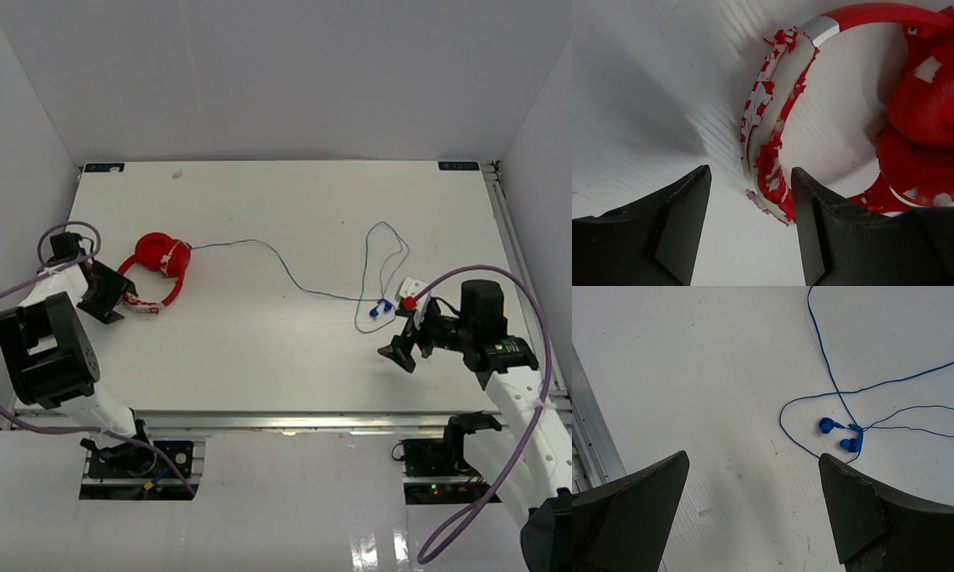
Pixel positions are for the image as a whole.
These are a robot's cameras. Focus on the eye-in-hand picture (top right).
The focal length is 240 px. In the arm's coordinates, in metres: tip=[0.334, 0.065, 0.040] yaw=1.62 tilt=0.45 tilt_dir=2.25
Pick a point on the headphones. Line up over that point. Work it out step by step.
Headphones: pixel (924, 113)
Spot straight below the gripper: (750, 171)
Error right in the image ≈ 0.110 m
Error up in the image ≈ 0.031 m
Image right, in the arm's axes = (cos(yaw), sin(yaw)) = (cos(1.62), sin(1.62)) = (-0.049, 0.999)
Image up, in the arm's axes = (-sin(yaw), cos(yaw)) = (-0.999, -0.049)
Move = error right × image right + error up × image up = 0.110 × (-0.049, 0.999) + 0.031 × (-0.999, -0.049) = (-0.036, 0.108) m
Target = tip + move = (0.334, 0.065) + (-0.036, 0.108) = (0.298, 0.173) m
Length of the move = √((-0.036)² + 0.108²) = 0.114 m
Lined up before the move (within 0.02 m)? 0.114 ≥ 0.02, so no
